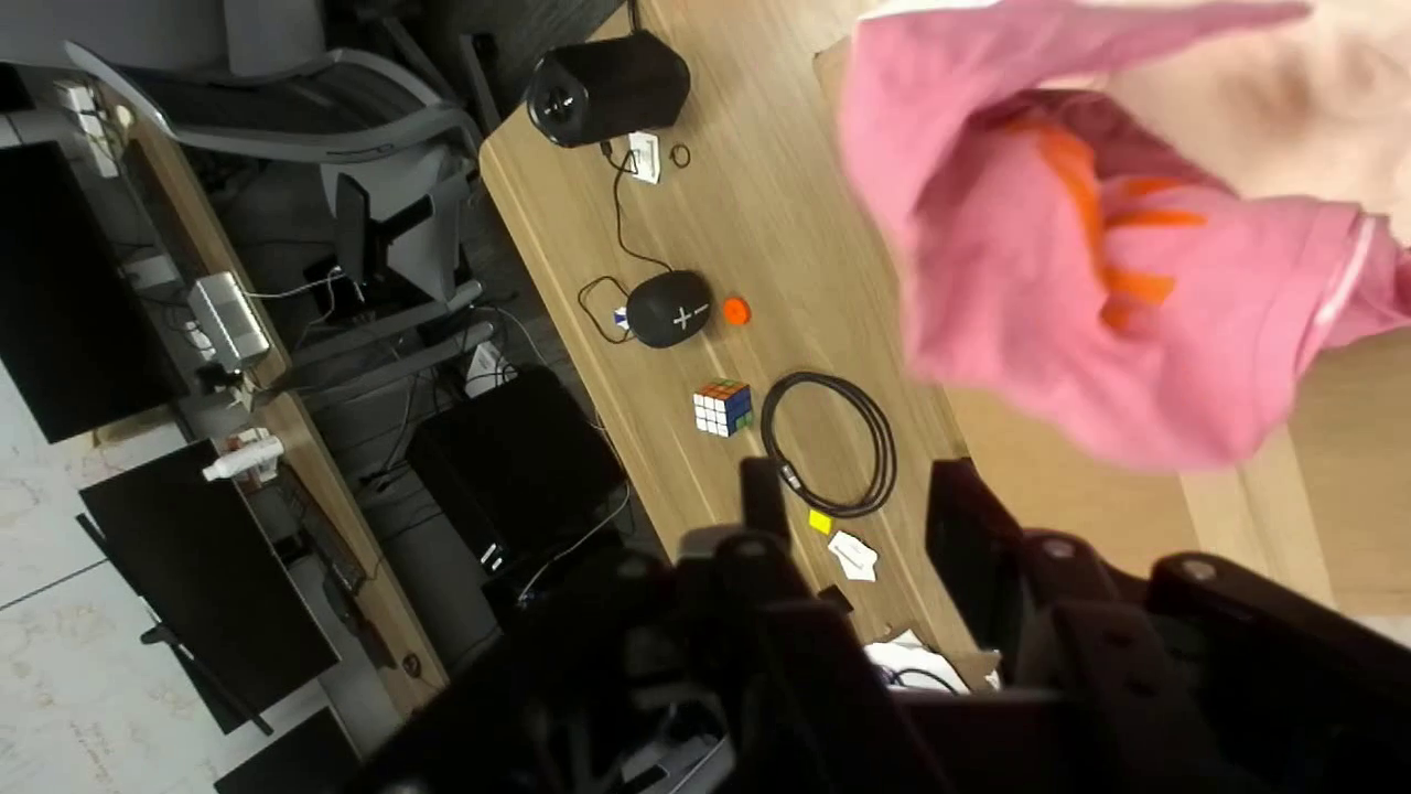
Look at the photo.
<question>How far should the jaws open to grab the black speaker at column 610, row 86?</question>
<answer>I'd estimate 0.108m.</answer>
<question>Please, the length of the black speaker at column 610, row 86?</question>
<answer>I'd say 0.201m.</answer>
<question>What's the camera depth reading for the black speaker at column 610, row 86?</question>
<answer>I'd say 0.919m.</answer>
